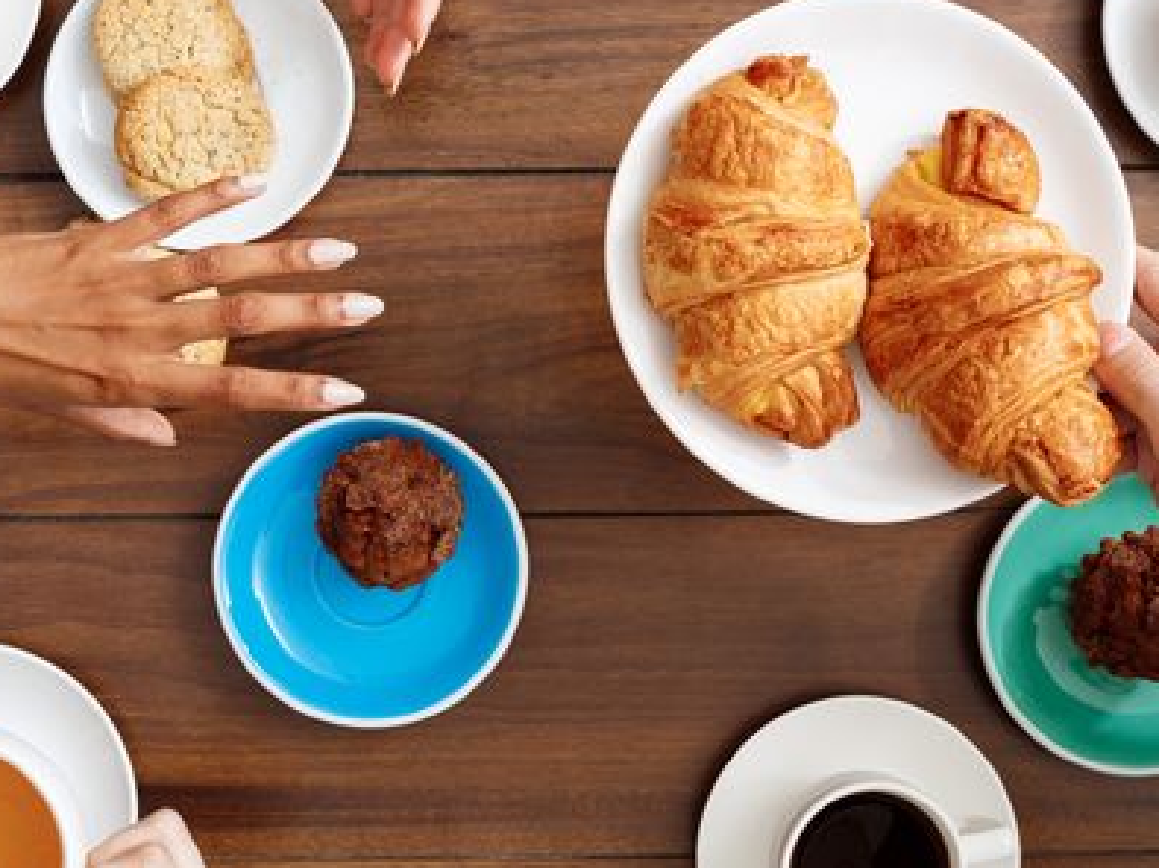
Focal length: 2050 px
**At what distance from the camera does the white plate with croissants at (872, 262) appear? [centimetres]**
Close to 95.0 centimetres.

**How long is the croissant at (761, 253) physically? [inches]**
I'd put the croissant at (761, 253) at 6.5 inches.

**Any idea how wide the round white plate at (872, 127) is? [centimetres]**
The round white plate at (872, 127): about 24.7 centimetres.

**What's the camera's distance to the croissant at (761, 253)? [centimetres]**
Its depth is about 89.4 centimetres.

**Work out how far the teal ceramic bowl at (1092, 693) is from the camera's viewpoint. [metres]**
I'd say 1.026 metres.

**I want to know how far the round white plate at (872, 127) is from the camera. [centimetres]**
It's roughly 98.5 centimetres from the lens.

